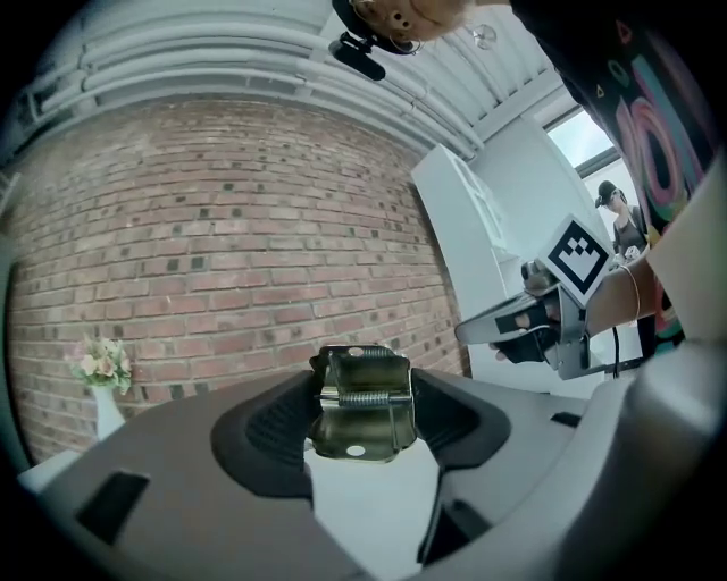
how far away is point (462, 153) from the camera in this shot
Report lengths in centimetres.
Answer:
From where the picture was taken, point (462, 153) is about 161.9 centimetres away.
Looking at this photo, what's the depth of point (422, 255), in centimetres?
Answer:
The range from the camera to point (422, 255) is 99.9 centimetres.
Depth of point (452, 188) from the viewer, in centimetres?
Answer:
Point (452, 188) is at a depth of 79.7 centimetres.
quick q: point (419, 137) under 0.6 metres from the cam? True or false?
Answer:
False.
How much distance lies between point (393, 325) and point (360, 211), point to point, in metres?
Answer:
The distance from point (393, 325) to point (360, 211) is 0.593 metres.
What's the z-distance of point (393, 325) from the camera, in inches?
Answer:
From the viewpoint of this photo, point (393, 325) is 27.7 inches away.
